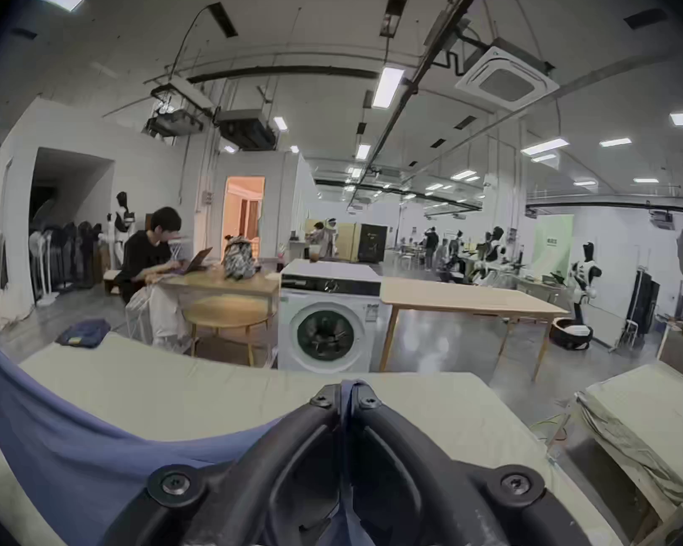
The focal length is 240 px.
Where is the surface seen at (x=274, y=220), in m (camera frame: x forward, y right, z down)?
(6.007, -1.744, -1.385)

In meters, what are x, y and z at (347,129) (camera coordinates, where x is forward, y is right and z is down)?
(7.437, 0.188, -5.051)

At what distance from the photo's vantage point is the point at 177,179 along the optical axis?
494.1 centimetres

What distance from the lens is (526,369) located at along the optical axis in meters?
1.89

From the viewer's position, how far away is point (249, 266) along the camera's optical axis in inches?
60.27

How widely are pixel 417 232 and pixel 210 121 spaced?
7.00m

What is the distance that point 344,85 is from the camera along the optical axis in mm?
5157

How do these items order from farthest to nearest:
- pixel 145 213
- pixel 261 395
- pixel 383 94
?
1. pixel 145 213
2. pixel 383 94
3. pixel 261 395

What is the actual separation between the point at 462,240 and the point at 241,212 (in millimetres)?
6667

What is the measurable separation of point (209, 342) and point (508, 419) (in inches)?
90.65

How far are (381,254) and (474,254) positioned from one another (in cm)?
308.9

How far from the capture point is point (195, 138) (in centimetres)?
479.8

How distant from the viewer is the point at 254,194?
6611 mm

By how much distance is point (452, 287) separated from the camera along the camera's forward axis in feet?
6.45

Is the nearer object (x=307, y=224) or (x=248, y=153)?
(x=248, y=153)

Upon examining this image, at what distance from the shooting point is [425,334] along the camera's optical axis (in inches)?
115.78

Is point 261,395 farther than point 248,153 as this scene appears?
No

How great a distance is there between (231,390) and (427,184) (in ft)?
28.14

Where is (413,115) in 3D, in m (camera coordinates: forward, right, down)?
(6.289, 2.245, -5.005)

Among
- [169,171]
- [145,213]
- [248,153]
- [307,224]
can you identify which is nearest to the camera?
[145,213]

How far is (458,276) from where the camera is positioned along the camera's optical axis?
19.270 feet

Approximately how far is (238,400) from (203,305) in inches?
52.62

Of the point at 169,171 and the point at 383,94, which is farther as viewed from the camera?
the point at 169,171
